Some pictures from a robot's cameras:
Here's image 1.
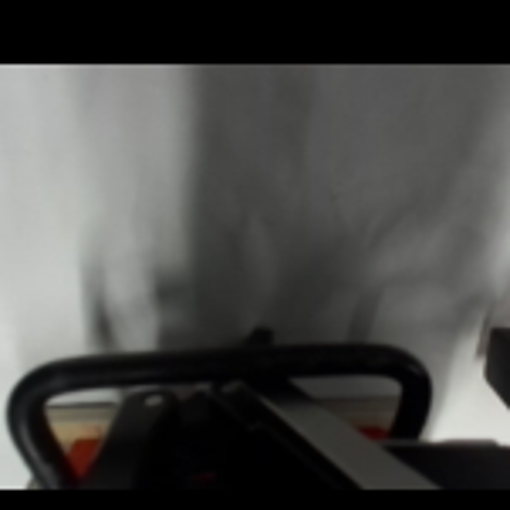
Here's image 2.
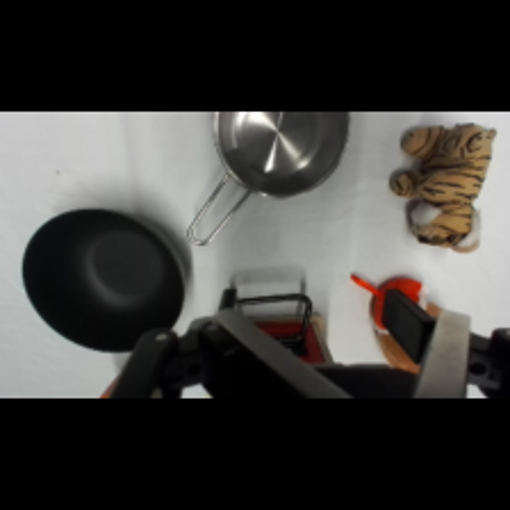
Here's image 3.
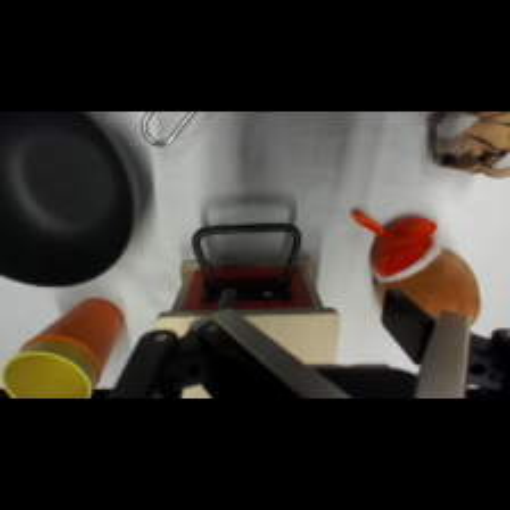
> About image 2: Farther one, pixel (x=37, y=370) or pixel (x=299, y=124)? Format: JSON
{"answer": "pixel (x=37, y=370)"}
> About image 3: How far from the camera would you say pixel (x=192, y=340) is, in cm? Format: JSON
{"answer_cm": 10.7}
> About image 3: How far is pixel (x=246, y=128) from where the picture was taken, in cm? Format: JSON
{"answer_cm": 27.2}
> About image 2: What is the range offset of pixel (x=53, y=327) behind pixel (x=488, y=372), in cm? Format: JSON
{"answer_cm": 23.5}
